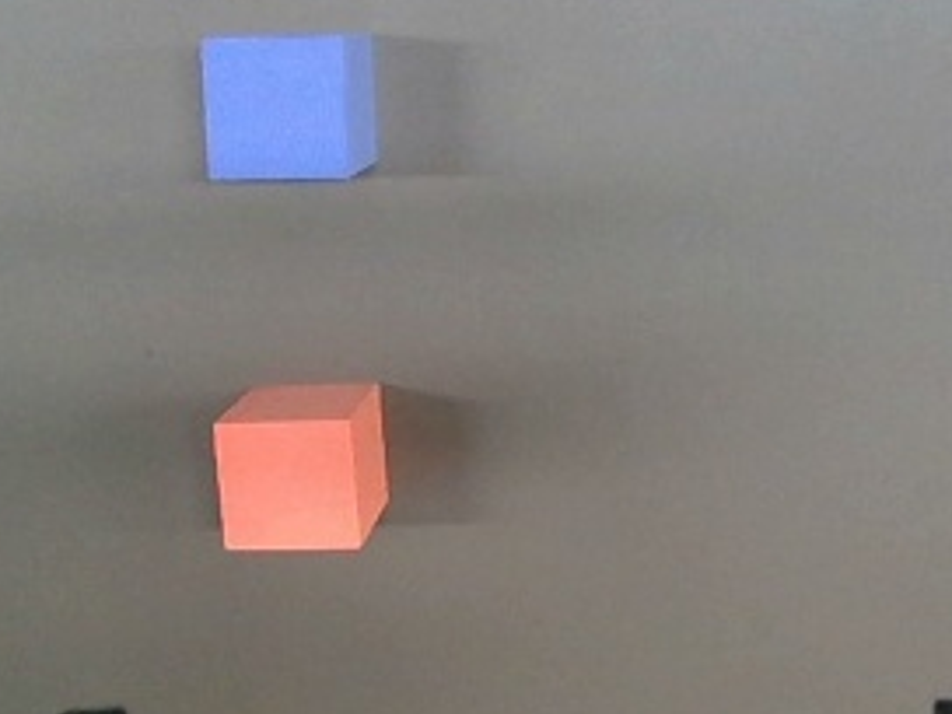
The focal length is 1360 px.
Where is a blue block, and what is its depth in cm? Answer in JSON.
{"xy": [285, 96], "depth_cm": 57.0}
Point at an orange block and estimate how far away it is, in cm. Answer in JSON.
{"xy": [302, 456], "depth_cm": 59.9}
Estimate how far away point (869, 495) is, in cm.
65.5
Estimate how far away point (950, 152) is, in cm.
62.3
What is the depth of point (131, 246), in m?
0.65
